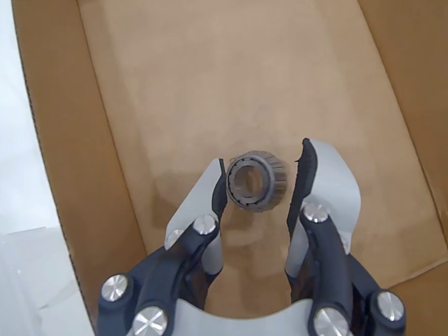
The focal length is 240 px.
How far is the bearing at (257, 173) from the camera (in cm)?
12.6
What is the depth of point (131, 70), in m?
0.166
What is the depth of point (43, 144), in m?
0.103
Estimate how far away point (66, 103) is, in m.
0.127
